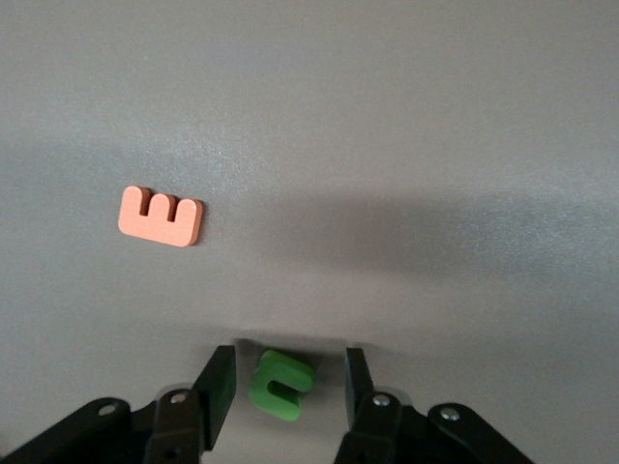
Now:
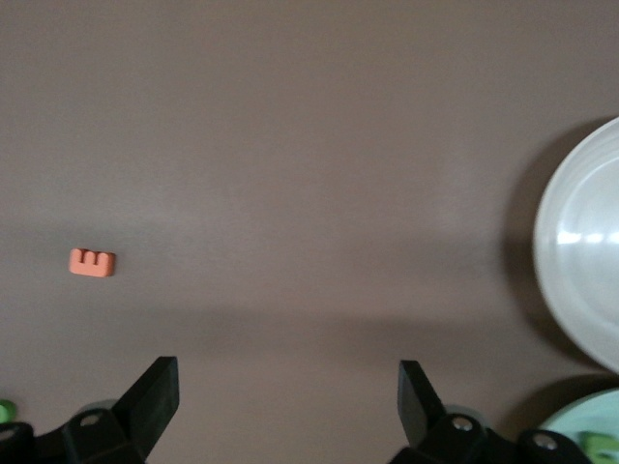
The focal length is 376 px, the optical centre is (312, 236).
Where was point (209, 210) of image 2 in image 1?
[406, 134]
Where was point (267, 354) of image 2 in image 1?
[484, 415]
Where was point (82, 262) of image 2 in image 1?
[145, 214]
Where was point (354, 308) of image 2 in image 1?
out of view
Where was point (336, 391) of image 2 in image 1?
out of view
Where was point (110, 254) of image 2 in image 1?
[199, 204]
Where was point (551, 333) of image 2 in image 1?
out of view
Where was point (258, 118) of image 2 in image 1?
out of view
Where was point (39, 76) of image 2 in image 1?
out of view
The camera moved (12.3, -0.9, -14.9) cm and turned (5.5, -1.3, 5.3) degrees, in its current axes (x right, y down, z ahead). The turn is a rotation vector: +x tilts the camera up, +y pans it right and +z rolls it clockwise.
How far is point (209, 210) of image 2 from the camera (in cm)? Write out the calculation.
Same point in image 1: (406, 134)
Lens distortion: small
With the camera's turn undone = (406, 134) rotated by (-5.5, 1.3, -5.3) degrees = (405, 163)
Disparity in x = 405 - 209 = 196 px
Pixels from centre = 405 - 312 = 93 px
Depth = (focal length * move right - pixels from centre * move ahead) / disparity = (376 * 12.3 - 93 * (-14.9)) / 196 = (4624.8 - (-1385.7)) / 196 = 6010.5 / 196 = 30.7 cm
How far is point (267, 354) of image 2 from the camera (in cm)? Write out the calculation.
Same point in image 1: (484, 415)
Lens distortion: small
With the camera's turn undone = (484, 415) rotated by (-5.5, 1.3, -5.3) degrees = (522, 445)
Disparity in x = 522 - 267 = 255 px
Pixels from centre = 522 - 312 = 210 px
Depth = (focal length * move right - pixels from centre * move ahead) / disparity = (376 * 12.3 - 210 * (-14.9)) / 255 = (4624.8 - (-3129)) / 255 = 7753.8 / 255 = 30.4 cm
